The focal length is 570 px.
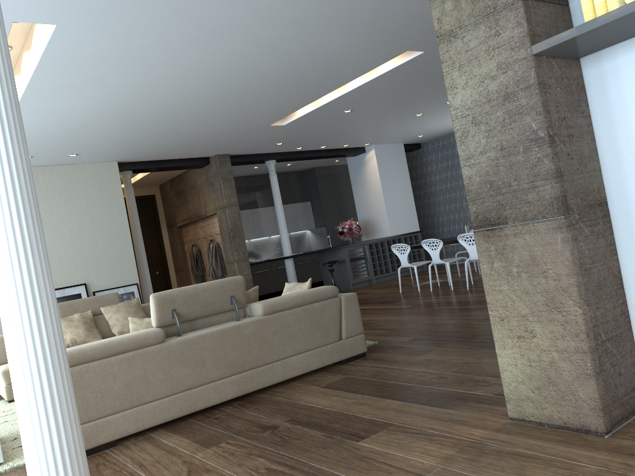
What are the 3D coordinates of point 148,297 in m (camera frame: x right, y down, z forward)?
(-2.87, 1.01, 9.61)

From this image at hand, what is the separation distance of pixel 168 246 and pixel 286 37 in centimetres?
821

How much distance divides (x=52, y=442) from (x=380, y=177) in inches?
437

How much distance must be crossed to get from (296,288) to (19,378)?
371 centimetres

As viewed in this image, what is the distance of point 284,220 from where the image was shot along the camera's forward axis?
449 inches

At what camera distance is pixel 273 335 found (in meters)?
4.54

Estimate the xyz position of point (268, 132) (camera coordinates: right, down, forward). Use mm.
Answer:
(-788, -1711, 9128)

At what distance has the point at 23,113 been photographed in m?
5.92

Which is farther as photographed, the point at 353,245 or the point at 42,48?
the point at 353,245

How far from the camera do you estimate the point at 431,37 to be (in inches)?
234

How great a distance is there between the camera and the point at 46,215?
8.45 metres

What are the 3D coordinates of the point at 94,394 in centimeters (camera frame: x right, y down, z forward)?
(-147, 103, 371)

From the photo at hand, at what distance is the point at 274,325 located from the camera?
4.56m

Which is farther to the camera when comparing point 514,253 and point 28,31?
point 28,31

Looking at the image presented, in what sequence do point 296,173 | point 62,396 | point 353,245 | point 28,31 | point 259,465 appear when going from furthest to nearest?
point 296,173 → point 353,245 → point 28,31 → point 259,465 → point 62,396

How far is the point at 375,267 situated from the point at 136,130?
6.39 metres

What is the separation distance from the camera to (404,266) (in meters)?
9.40

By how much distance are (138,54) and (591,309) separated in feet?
13.6

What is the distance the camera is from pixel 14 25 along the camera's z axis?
4.61m

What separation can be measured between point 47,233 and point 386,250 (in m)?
6.86

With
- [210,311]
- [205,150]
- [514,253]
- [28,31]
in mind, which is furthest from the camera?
[205,150]

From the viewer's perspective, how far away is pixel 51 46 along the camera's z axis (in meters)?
4.45

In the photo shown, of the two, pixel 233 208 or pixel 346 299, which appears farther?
pixel 233 208
